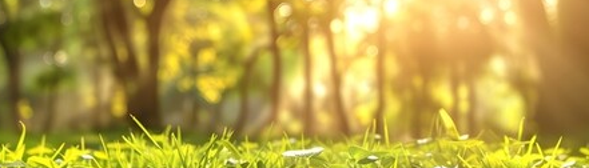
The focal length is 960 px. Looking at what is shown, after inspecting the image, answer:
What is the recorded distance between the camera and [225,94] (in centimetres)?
4701

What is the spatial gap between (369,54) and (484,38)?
397cm

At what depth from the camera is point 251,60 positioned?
3194 cm

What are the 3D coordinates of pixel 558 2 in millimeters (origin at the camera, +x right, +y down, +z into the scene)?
(4076, -1268, 15084)

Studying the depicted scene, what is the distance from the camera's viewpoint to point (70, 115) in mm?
64035

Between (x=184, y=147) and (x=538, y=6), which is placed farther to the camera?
(x=538, y=6)

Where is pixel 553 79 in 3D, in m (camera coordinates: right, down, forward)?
(3.89, -0.07, 14.70)

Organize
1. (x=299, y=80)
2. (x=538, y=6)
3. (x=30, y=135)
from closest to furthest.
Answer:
(x=30, y=135) → (x=538, y=6) → (x=299, y=80)

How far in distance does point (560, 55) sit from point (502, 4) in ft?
36.2

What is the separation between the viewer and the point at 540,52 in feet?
48.7

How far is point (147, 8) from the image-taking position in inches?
1200

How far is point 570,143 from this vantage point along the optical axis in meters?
11.1

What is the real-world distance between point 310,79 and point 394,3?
3.77m

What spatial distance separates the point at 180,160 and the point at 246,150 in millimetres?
636

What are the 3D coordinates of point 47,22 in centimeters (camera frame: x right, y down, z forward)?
(-716, -180, 2754)

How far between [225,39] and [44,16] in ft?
42.7

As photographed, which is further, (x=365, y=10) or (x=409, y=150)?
(x=365, y=10)

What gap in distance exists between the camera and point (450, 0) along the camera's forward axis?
26.3 m

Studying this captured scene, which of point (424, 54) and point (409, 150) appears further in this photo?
point (424, 54)

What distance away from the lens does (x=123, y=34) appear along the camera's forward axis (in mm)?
20819

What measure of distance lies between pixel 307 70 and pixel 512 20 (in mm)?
6349

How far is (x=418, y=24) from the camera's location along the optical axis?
1321 inches

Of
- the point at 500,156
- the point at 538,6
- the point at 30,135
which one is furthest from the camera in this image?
the point at 538,6
